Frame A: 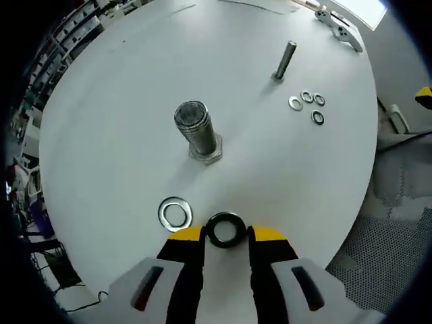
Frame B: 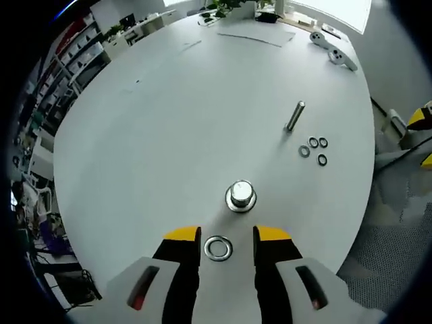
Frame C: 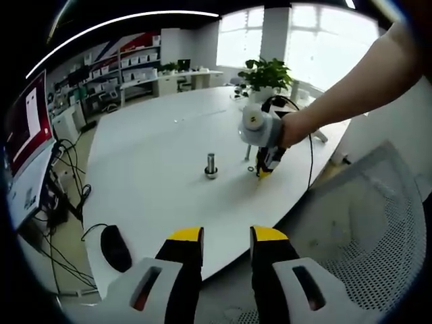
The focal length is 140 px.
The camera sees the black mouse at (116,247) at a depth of 19.0 centimetres.
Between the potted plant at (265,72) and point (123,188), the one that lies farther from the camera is the potted plant at (265,72).
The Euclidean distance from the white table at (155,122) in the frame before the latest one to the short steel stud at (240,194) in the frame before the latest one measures 20.8 centimetres.
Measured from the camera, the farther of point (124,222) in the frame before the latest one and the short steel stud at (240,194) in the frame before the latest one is point (124,222) in the frame before the latest one.
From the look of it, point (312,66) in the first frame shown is 15.8 centimetres from the camera.
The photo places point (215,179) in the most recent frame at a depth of 37.5 centimetres.
